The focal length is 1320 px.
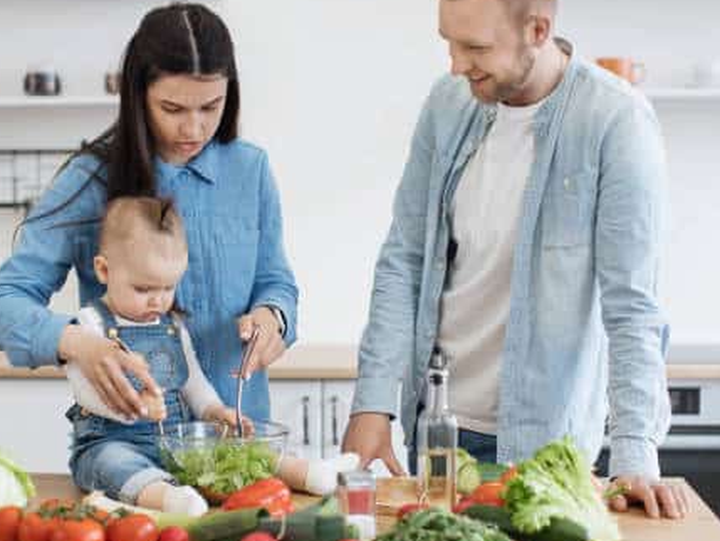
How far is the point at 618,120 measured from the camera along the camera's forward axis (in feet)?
7.04

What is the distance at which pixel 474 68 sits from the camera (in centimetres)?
210

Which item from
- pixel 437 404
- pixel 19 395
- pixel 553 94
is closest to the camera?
pixel 437 404

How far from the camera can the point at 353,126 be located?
13.8 ft

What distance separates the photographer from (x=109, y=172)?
85.5 inches

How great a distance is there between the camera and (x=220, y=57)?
2.10 m

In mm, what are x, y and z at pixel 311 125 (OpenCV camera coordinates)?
(-156, -464, 4214)

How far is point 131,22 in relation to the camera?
4.18 meters

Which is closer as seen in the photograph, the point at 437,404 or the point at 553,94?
the point at 437,404

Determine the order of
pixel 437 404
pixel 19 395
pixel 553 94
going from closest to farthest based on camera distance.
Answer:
pixel 437 404, pixel 553 94, pixel 19 395

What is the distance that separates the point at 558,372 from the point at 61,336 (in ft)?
2.67

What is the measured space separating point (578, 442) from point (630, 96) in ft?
1.94

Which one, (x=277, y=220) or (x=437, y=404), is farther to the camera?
(x=277, y=220)

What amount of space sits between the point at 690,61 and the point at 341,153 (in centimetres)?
113

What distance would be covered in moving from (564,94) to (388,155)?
2.01 m

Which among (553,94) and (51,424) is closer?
(553,94)

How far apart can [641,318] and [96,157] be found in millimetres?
925

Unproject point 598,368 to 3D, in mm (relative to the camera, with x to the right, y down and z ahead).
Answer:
(411, 169, 2290)

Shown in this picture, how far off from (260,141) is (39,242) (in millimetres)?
2105

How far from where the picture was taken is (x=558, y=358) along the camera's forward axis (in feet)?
7.24

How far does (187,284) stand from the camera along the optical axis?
225 centimetres

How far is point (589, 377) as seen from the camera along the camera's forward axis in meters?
2.26

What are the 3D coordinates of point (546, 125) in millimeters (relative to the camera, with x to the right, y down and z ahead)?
(310, -241, 2203)
